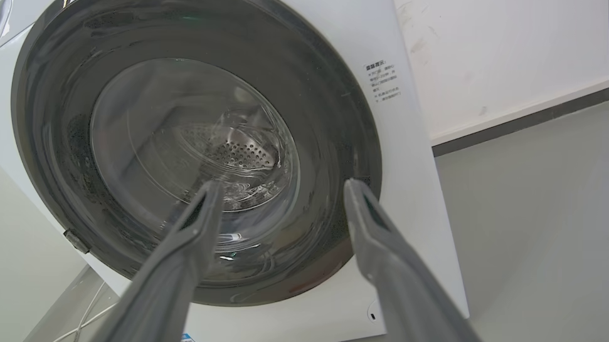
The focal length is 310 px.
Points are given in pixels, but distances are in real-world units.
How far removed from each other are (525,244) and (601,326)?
0.199m

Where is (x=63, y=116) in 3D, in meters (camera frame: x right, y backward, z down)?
(-0.322, -0.384, -0.074)

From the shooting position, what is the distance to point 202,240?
9.0cm

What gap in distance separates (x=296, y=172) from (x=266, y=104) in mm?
100

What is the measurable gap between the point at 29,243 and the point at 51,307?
275 mm

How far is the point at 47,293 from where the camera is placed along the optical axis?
112.2cm

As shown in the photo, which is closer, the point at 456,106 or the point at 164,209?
the point at 164,209

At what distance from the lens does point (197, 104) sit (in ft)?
1.387

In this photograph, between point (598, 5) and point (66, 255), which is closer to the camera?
point (598, 5)

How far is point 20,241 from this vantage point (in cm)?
106.4

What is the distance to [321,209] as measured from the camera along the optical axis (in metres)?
0.425

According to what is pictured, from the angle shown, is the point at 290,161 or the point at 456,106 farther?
the point at 456,106

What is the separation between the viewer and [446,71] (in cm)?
93.4

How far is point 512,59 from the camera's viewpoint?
0.909 meters

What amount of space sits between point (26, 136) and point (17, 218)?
1.010m

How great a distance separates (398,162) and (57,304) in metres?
1.443

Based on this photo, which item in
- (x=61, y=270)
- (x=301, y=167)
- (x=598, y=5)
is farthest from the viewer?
(x=61, y=270)

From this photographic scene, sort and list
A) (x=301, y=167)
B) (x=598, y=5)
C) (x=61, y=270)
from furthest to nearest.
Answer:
(x=61, y=270)
(x=598, y=5)
(x=301, y=167)

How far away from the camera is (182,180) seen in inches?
19.52

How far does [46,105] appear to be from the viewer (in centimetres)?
37.2

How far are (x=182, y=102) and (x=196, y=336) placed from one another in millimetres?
503

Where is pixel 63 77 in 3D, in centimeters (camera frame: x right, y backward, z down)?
(-30.1, -35.8, -11.7)

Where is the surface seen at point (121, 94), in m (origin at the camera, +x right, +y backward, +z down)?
(-0.245, -0.395, -0.103)
